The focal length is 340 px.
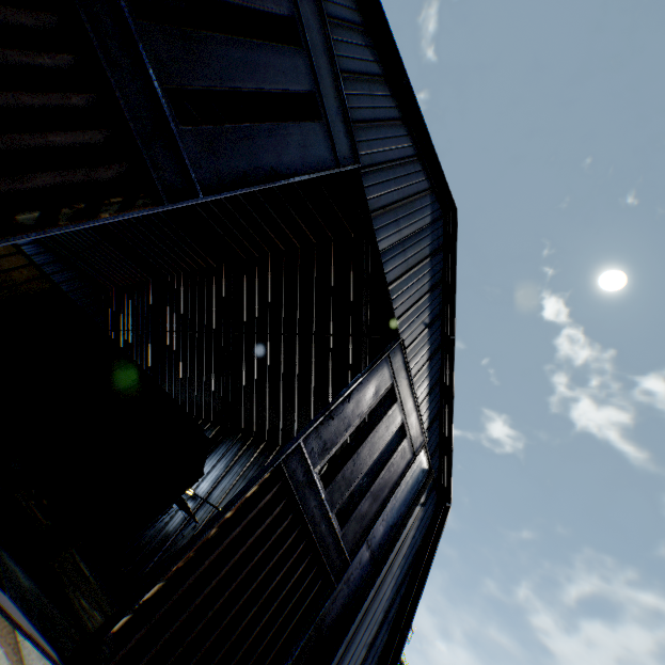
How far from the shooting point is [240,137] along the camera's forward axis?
7051 millimetres

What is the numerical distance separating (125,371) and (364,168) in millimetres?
9672

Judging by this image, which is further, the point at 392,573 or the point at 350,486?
the point at 392,573

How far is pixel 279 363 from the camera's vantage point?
74.9 feet

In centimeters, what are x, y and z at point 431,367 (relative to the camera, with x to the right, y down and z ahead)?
(416, 151, 1418)

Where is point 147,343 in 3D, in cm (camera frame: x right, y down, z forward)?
(-2005, 127, 3743)

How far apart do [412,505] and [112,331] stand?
45908mm

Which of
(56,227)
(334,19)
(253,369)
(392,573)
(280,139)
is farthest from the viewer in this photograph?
(253,369)

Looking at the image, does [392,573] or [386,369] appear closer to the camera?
[386,369]

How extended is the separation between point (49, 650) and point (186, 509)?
16169mm

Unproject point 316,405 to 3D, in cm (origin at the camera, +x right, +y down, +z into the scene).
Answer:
(-93, 442, 2048)

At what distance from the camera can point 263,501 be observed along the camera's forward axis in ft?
24.6

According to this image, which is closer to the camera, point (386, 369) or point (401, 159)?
point (386, 369)

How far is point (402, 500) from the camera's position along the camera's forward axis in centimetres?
1245

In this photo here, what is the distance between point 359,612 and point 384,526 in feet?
8.07

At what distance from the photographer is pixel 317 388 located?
20446 mm

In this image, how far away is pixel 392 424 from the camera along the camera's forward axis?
11552 mm

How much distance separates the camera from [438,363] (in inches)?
576

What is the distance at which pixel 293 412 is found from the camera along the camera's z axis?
21.9 m

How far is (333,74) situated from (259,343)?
1770cm

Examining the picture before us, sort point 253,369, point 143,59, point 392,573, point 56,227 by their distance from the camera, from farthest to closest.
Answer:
point 253,369, point 392,573, point 143,59, point 56,227

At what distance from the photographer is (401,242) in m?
12.2

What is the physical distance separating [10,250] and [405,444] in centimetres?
1631
